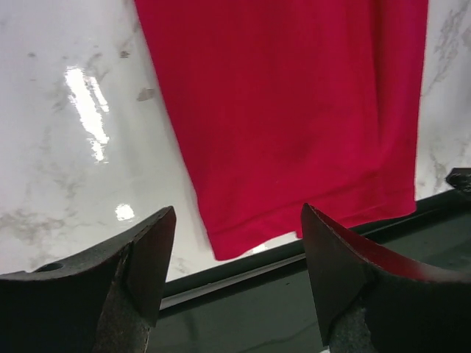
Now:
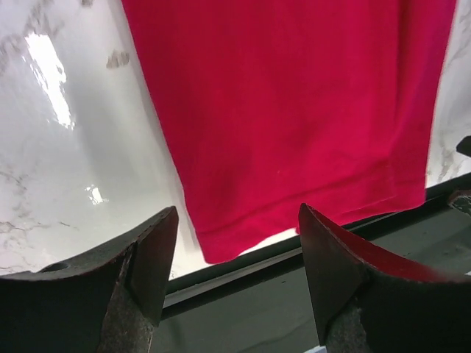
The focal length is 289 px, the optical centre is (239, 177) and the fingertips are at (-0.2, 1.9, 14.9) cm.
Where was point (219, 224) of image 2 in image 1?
[227, 226]
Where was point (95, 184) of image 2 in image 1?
[127, 191]
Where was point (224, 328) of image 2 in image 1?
[234, 325]
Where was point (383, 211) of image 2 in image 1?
[375, 218]
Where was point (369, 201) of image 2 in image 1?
[360, 209]
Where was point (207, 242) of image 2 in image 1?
[217, 241]
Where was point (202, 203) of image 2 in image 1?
[211, 207]
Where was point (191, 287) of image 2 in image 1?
[204, 286]
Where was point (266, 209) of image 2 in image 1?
[269, 213]
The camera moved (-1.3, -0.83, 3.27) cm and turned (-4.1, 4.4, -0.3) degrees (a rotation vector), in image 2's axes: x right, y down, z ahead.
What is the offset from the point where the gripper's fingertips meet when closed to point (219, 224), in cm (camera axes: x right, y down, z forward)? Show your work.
Match in image 1: (227, 226)
Lens distortion: small
Corrected for the turn = (227, 226) rotated by (4.1, -4.4, 0.3) degrees = (205, 205)
Shift in y = 205 - 224 = -19 px
Pixels from centre = 205 - 177 = 28 px
Depth = (focal length · move down - pixels from centre · move ahead) / shift = (289 · (-0.83) - 28 · 3.27) / (-19) = (-239.87 - 91.56) / (-19) = -331.43 / (-19) = 17.4 cm
Right of the camera = (x - centre x) · depth / focal length = (219 - 239) · 17.4 / 289 = -1.2 cm
Down from the camera = (y - centre y) · depth / focal length = (224 - 177) · 17.4 / 289 = 2.8 cm
From the fingertips = (right, down, depth) - fingertips = (-1.2, 2.8, 17.4) - (-0.2, 1.9, 14.9) = (-1.0, 0.9, 2.5) cm
Between the fingers? no
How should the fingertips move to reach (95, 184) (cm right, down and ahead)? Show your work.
Match in image 1: (127, 191)
Lens distortion: small
Corrected for the turn = (127, 191) rotated by (4.1, -4.4, 0.3) degrees = (101, 170)
Shift in y = 170 - 184 = -14 px
Pixels from centre = 170 - 177 = -7 px
Depth = (focal length · move down - pixels from centre · move ahead) / shift = (289 · (-0.83) - (-7) · 3.27) / (-14) = (-239.87 - (-22.89)) / (-14) = -216.98 / (-14) = 15.5 cm
Right of the camera = (x - centre x) · depth / focal length = (95 - 239) · 15.5 / 289 = -7.7 cm
Down from the camera = (y - centre y) · depth / focal length = (184 - 177) · 15.5 / 289 = 0.4 cm
From the fingertips = (right, down, depth) - fingertips = (-7.7, 0.4, 15.5) - (-0.2, 1.9, 14.9) = (-7.5, -1.5, 0.6) cm
Between the fingers? no
